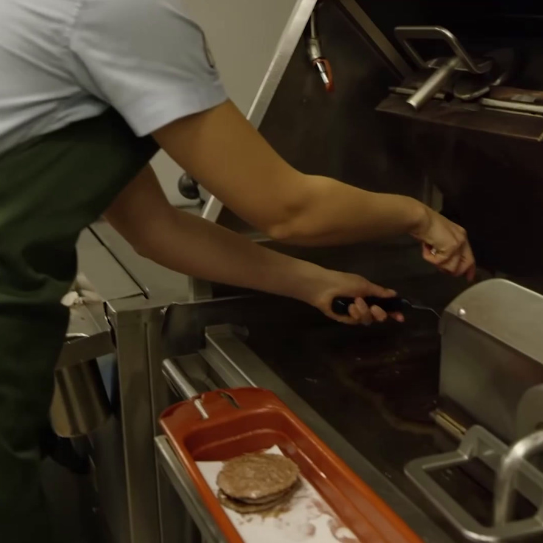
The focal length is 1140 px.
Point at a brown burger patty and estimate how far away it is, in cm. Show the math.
Pixel: (258, 478)
Edge pixels: (217, 481), (298, 474)
Size in pixels = sqrt((298 - 217)**2 + (481 - 474)**2) = 81 px
Physical size ~ 10.0 cm
Depth = focal length * physical size / size in pixels = 1140 * 10.0 / 81 = 140.7 cm
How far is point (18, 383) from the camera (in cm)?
135.9
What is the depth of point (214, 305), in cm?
181.1
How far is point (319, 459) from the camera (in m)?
1.446
